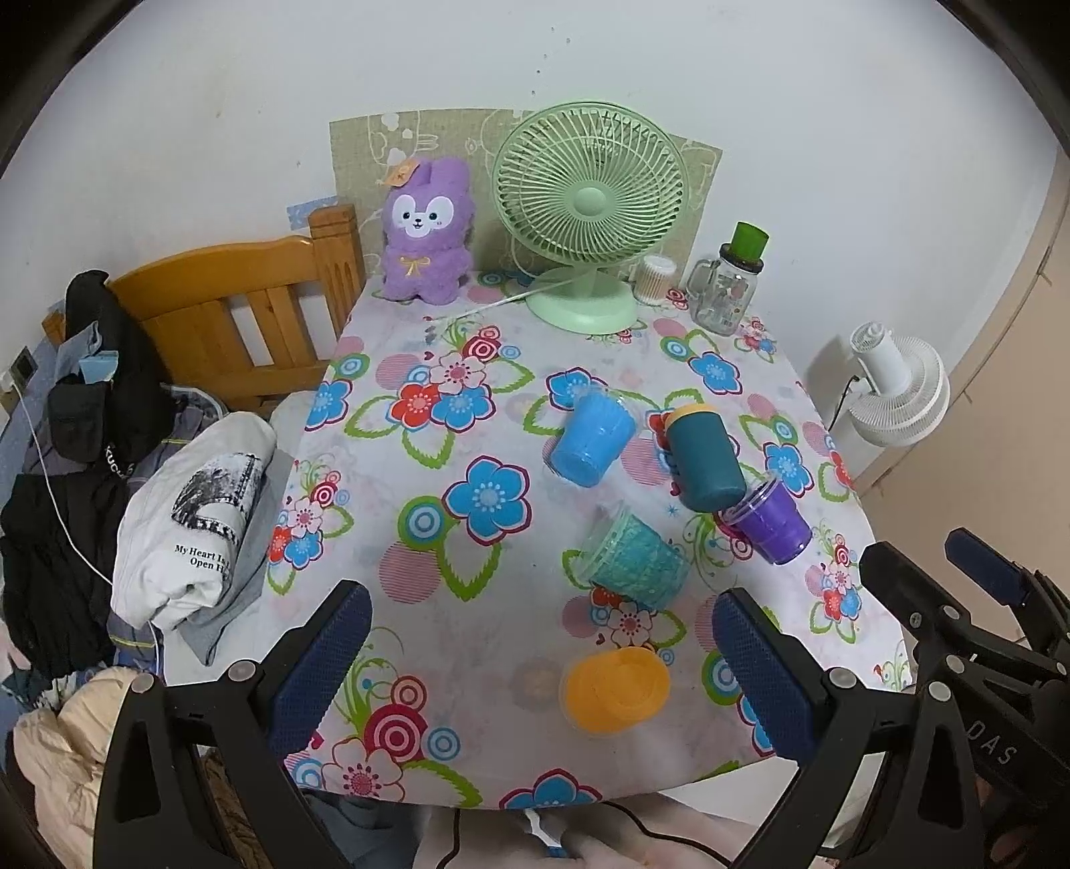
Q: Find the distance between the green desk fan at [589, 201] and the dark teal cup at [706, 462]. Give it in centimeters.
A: 29.3 cm
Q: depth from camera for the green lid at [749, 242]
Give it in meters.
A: 0.473 m
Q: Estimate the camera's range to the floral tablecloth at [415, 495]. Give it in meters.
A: 0.387 m
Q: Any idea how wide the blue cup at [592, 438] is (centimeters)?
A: 6.1 cm
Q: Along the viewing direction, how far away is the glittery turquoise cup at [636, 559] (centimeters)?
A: 30.6 cm
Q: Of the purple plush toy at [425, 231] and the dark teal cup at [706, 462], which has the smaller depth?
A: the dark teal cup
